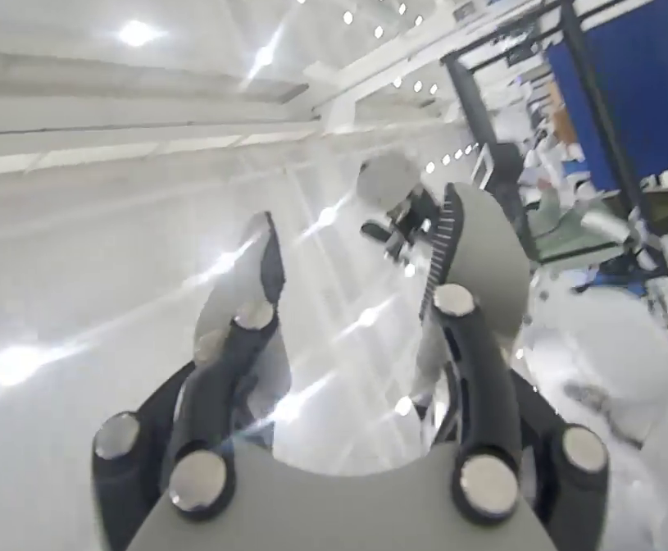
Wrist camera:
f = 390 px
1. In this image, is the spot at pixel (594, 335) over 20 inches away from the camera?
No
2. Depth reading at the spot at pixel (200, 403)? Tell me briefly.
3.1 inches or so.
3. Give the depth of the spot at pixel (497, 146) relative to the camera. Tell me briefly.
Somewhere near 13.8 inches.
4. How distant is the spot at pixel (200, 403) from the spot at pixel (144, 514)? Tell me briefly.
Approximately 0.7 inches.
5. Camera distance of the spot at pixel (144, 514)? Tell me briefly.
Around 2.7 inches.
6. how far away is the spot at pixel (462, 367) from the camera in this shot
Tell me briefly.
Depth: 3.1 inches.
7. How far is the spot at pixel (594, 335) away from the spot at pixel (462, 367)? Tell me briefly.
Approximately 12.2 inches.
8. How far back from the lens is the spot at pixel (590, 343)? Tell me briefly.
Close to 12.7 inches.
